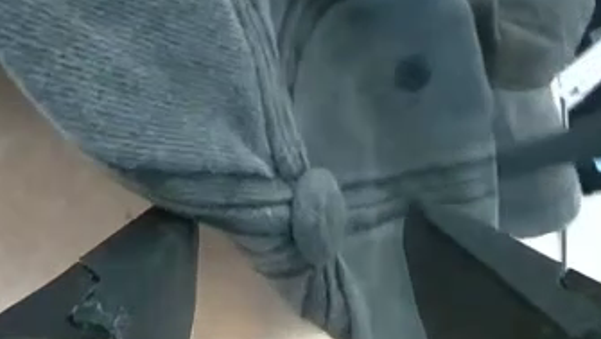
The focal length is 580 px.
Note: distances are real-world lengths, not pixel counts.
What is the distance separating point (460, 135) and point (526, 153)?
5.7 centimetres

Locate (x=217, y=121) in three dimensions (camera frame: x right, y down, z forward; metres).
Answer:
(-0.013, -0.008, 0.091)

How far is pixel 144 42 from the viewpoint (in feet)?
0.27

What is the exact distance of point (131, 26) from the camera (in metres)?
0.08

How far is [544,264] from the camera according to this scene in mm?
81

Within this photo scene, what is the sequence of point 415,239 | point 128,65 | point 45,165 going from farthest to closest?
point 45,165 → point 415,239 → point 128,65

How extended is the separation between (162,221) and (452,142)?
0.07 meters

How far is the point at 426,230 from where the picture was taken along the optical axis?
3.87 inches

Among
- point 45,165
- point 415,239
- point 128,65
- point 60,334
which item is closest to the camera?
point 60,334

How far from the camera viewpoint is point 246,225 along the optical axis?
0.316 ft

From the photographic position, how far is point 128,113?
3.29 inches

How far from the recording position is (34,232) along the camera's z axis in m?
0.12

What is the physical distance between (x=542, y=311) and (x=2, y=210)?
0.10m

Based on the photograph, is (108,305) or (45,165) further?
(45,165)

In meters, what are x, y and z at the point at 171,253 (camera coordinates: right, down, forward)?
(-0.018, 0.012, 0.082)

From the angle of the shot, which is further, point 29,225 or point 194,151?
point 29,225

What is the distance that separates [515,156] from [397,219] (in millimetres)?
65

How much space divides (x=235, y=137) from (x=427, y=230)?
0.114 ft

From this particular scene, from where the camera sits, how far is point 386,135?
0.14 metres

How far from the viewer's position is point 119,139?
3.27 inches

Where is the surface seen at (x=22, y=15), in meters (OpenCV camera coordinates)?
(-0.038, -0.021, 0.075)

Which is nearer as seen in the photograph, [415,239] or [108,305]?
[108,305]

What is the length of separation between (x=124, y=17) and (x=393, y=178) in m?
0.08
